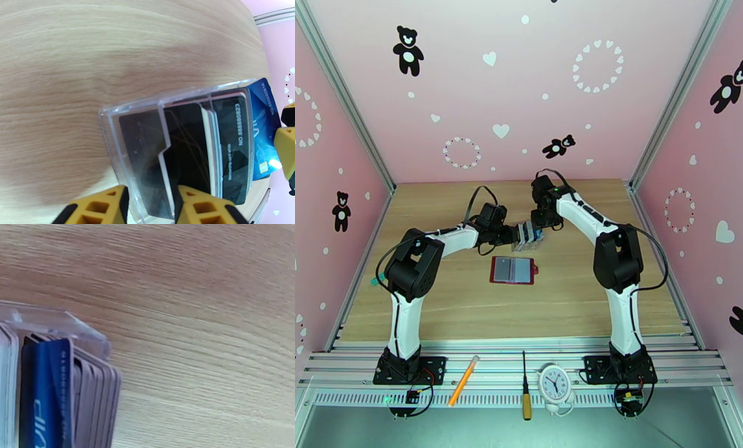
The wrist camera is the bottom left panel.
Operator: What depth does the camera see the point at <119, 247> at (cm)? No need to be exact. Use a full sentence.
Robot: The z-distance from the camera to the point at <119, 247> is 16 centimetres.
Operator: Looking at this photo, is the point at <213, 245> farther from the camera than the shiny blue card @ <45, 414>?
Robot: yes
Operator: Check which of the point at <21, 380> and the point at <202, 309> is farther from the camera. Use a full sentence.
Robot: Between the point at <21, 380> and the point at <202, 309>, the one lying at greater depth is the point at <202, 309>.
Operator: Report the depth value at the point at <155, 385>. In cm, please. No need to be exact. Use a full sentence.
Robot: Measured from the camera, the point at <155, 385> is 17 centimetres away.
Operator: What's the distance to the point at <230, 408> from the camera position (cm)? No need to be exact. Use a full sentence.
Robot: In this image, the depth of the point at <230, 408> is roughly 18 centimetres.
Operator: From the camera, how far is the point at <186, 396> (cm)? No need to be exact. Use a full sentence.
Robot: The distance between the lens and the point at <186, 396> is 17 centimetres.
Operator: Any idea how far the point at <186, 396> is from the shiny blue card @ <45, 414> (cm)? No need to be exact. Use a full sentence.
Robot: Between the point at <186, 396> and the shiny blue card @ <45, 414>, the distance is 10 centimetres.
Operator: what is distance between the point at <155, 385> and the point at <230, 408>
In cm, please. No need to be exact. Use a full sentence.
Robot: The vector from the point at <155, 385> to the point at <230, 408> has a length of 5 centimetres.
